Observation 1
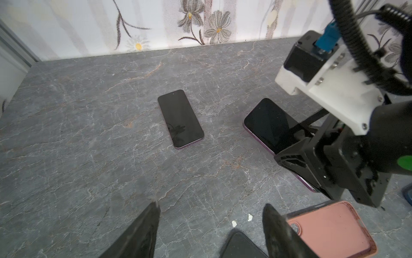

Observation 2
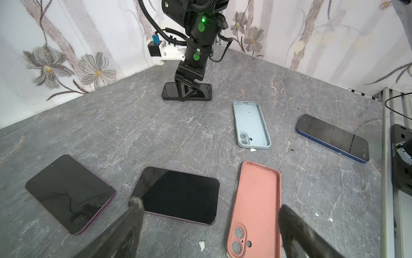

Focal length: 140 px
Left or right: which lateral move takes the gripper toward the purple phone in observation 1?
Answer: right
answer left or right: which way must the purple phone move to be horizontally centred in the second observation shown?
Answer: right
